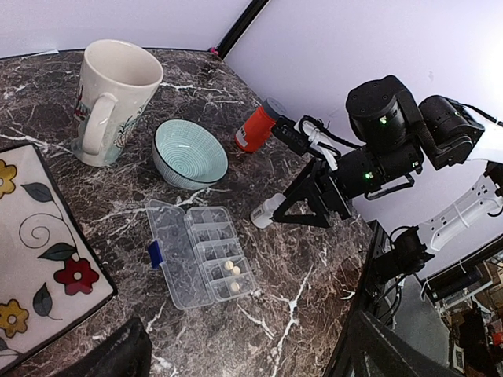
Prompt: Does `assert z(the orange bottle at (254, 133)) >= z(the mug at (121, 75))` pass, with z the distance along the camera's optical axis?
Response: Yes.

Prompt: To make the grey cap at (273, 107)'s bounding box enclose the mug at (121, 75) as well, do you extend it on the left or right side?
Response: Left.

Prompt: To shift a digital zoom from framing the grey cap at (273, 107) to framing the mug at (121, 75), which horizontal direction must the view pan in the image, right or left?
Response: Left.

